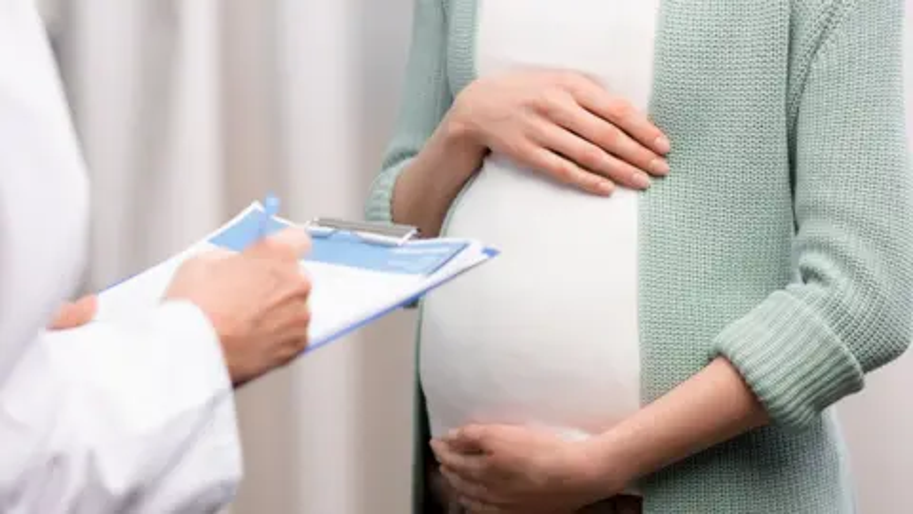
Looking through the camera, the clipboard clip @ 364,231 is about 5.5 feet away.
